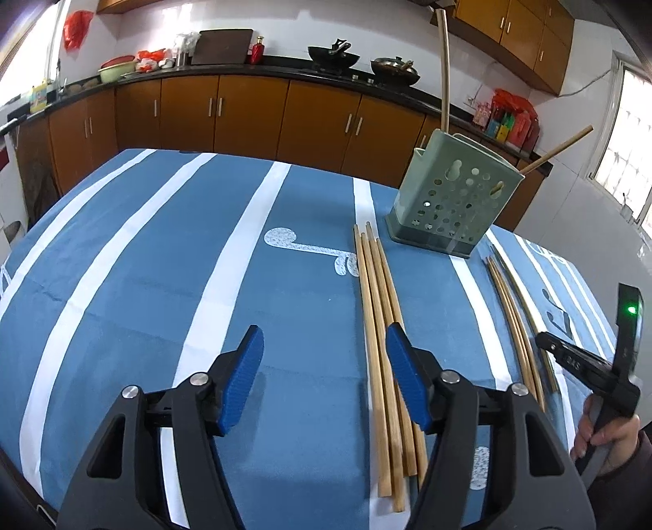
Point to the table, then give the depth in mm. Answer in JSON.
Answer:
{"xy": [122, 265], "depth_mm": 178}

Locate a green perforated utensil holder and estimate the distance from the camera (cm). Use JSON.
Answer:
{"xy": [452, 200], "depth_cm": 25.7}

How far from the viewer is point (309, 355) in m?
0.171

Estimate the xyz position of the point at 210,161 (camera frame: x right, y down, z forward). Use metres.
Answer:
(-0.183, -0.164, 0.349)

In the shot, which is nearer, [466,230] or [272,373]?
[272,373]

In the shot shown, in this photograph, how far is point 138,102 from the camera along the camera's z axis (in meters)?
0.952

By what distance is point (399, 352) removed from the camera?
98 millimetres

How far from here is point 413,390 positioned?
7.7 cm

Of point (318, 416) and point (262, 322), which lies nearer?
point (318, 416)

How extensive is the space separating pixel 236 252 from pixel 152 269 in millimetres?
82

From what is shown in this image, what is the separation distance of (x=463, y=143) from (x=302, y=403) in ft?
0.871

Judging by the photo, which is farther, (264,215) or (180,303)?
(264,215)

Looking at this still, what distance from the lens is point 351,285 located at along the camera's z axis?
23.1 centimetres

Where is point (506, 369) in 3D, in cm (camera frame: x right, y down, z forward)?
(18.6, 10.8, 19.2)

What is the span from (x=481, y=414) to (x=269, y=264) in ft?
0.658

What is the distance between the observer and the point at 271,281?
0.212 m

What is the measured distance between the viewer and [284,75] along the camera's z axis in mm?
1004

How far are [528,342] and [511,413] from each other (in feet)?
0.836

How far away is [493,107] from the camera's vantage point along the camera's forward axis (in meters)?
1.409
